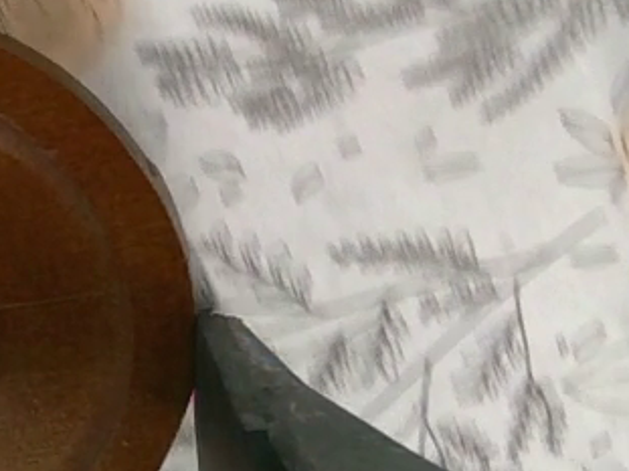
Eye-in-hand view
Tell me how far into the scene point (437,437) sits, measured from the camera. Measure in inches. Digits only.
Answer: 6.7
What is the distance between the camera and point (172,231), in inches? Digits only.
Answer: 5.5
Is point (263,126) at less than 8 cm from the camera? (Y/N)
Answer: N
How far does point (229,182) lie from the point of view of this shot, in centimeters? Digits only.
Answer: 14.7
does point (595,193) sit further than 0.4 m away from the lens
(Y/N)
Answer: N
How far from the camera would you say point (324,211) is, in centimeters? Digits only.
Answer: 15.2
